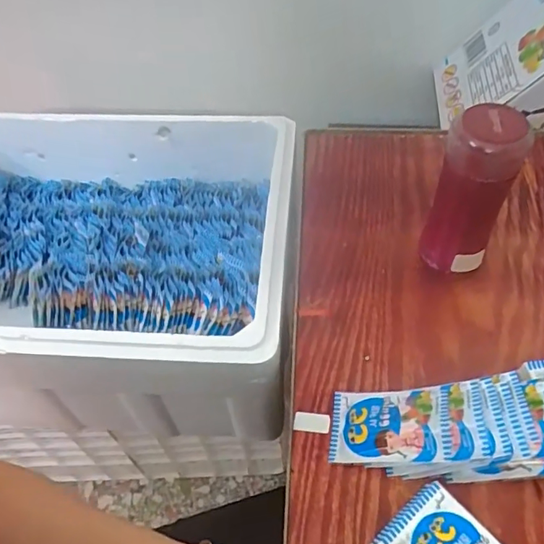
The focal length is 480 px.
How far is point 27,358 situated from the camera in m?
0.494

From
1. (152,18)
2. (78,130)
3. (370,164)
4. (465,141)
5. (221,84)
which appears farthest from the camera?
(221,84)

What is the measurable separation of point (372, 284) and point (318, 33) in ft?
1.519

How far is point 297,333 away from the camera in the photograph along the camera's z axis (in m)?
0.505

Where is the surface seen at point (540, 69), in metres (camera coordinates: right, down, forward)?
(0.361, -0.272, 0.634)

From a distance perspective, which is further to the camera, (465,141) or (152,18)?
(152,18)

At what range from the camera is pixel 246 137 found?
2.412ft

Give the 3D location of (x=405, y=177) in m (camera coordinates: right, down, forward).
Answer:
(0.178, -0.126, 0.639)

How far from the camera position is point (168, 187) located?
80.5cm

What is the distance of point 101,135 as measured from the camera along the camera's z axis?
773mm

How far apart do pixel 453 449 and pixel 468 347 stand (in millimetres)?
128

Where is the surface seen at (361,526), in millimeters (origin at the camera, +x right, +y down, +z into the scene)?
(72, 205, 390)

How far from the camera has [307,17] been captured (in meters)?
0.695

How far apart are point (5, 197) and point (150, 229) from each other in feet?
0.834

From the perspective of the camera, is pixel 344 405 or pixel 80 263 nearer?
pixel 344 405

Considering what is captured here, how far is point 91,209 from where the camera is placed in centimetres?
79.8

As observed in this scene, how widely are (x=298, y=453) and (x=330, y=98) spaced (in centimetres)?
81.0

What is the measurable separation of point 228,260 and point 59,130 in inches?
13.70

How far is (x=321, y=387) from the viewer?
46.7 centimetres

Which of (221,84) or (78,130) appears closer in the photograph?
(78,130)

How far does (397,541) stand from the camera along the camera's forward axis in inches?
14.24

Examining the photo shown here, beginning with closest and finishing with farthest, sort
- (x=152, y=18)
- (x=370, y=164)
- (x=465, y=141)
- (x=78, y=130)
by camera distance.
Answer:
(x=465, y=141), (x=152, y=18), (x=370, y=164), (x=78, y=130)

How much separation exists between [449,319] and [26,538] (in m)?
0.407
